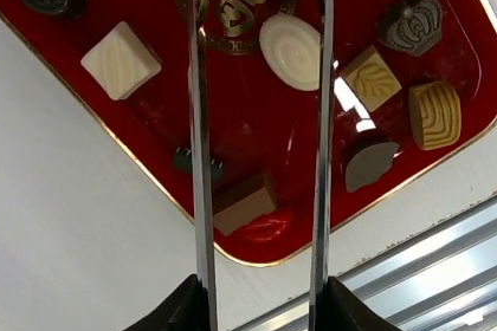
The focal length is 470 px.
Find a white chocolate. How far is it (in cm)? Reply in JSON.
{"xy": [120, 62], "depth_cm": 20.7}
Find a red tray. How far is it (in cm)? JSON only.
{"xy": [264, 121], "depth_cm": 23.3}
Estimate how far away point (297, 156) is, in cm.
24.2
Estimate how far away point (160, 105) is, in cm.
23.1
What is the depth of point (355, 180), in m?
0.234
